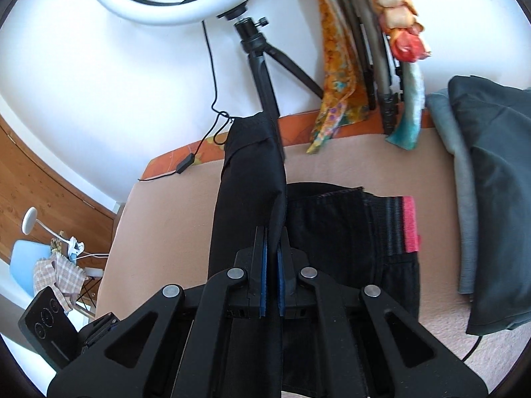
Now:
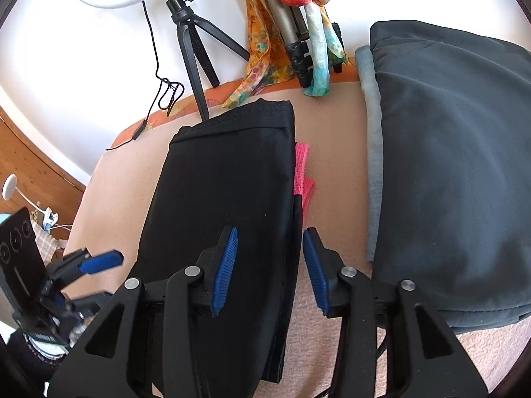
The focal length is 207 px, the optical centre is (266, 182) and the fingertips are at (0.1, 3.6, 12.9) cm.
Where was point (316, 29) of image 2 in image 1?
[417, 87]
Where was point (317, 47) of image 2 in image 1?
[415, 105]
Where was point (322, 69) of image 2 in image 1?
[416, 126]
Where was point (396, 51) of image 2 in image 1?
[481, 119]
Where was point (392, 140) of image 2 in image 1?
[487, 211]
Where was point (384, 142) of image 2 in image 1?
[479, 209]
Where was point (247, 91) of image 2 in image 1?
[328, 134]
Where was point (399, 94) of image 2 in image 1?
[492, 171]
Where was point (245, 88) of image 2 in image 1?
[326, 131]
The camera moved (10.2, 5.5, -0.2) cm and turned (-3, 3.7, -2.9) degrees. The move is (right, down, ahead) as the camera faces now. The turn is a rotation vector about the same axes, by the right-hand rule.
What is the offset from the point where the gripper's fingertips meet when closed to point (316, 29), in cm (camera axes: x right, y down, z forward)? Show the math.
Same point in image 1: (417, 87)
Lens distortion: too large to triangulate
Depth ≈ 16.5 cm
Right of the camera ≈ 5.1 cm
Down from the camera ≈ -15.8 cm
Offset = (right, down, depth) − fingertips = (5.1, -15.8, 16.5) − (0.1, 3.6, 12.9) = (5.0, -19.4, 3.6) cm
Between the fingers? no
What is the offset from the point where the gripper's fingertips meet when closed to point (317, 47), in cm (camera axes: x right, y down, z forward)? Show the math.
Same point in image 1: (415, 105)
Lens distortion: too large to triangulate
Depth ≈ 17.9 cm
Right of the camera ≈ 5.3 cm
Down from the camera ≈ -14.2 cm
Offset = (right, down, depth) − fingertips = (5.3, -14.2, 17.9) − (0.1, 3.6, 12.9) = (5.2, -17.8, 5.0) cm
Between the fingers? no
